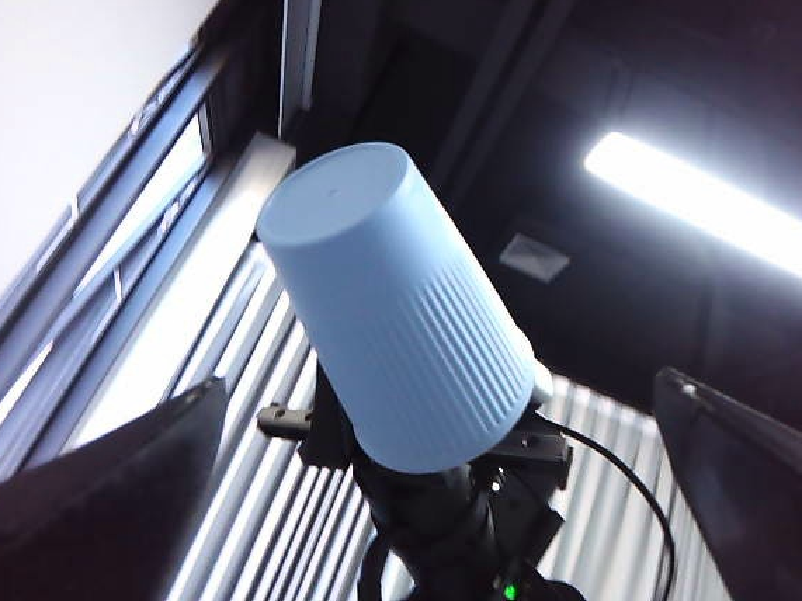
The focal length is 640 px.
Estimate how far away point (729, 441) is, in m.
0.104
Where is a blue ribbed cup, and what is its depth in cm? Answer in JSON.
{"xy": [423, 351], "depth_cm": 22.0}
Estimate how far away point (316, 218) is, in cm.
22.1
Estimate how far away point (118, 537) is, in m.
0.095
